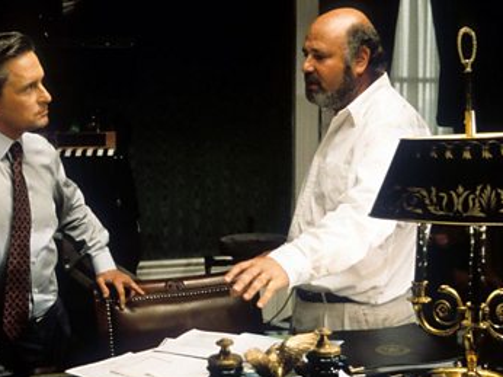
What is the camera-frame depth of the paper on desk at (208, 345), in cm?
141.7
